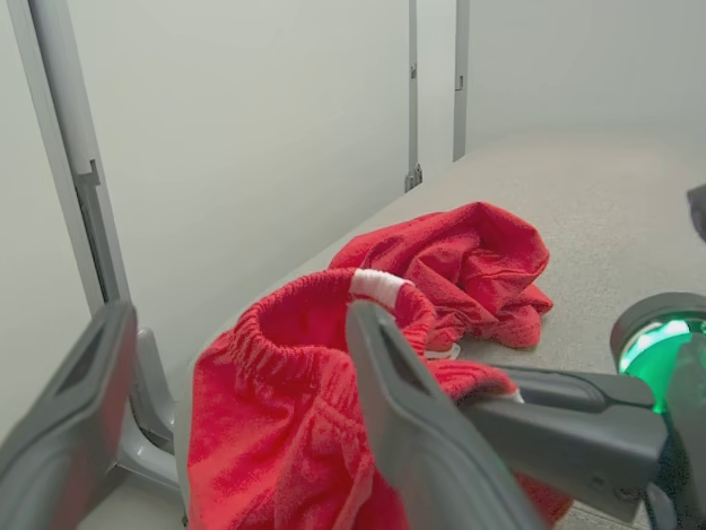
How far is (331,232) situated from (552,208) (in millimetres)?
601

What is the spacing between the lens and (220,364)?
0.596 feet

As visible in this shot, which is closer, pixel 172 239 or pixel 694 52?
pixel 172 239

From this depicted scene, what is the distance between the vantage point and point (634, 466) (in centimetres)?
14.9

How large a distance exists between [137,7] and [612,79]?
0.984 metres

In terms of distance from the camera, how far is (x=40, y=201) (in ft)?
2.037

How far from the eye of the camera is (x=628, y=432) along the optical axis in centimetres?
15.4

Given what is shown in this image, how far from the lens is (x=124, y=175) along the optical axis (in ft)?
2.412

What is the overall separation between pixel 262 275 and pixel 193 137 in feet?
1.053

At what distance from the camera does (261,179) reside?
40.18 inches

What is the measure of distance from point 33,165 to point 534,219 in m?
0.614

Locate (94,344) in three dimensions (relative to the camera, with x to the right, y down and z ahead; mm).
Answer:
(-43, 13, 88)

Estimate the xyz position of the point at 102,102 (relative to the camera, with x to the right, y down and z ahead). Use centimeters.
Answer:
(-32.5, -21.4, 68.4)

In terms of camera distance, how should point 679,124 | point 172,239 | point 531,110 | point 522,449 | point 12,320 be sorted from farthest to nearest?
point 531,110 → point 679,124 → point 172,239 → point 12,320 → point 522,449

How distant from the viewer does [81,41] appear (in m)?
0.644

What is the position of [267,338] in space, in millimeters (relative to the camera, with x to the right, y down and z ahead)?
(-30, 26, 190)

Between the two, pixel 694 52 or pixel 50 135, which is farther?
pixel 694 52

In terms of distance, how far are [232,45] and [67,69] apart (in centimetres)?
31.9

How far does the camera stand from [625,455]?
0.149 metres

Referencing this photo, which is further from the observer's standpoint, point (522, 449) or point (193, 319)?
point (193, 319)

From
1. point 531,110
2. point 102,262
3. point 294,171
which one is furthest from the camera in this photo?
point 531,110

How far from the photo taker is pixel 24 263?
61.3 centimetres

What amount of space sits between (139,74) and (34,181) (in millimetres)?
220
